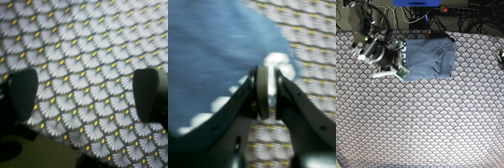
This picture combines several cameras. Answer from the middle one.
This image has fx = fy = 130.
**How far off is the T-shirt at (x=190, y=58) from whoever took this picture in millimeters?**
161 millimetres.

**How far away does the spot at (x=299, y=121) sit from the point where this was shot in millimeters?**
66 millimetres.

**Please tell me the depth of the spot at (x=302, y=56) as seen from the camera. (Unit: millimeters)**
196 millimetres.

**More than 300 millimetres between the camera and the spot at (x=192, y=88)?**
No.

**I need to know if the spot at (x=264, y=98) is closer than 56 millimetres to the camera.**
No.

**Could you check if the spot at (x=295, y=43) is closer to the camera than 130 millimetres?**
No.

**Compute the depth of the spot at (x=266, y=11) in camera coordinates. (Unit: millimeters)**
190 millimetres.

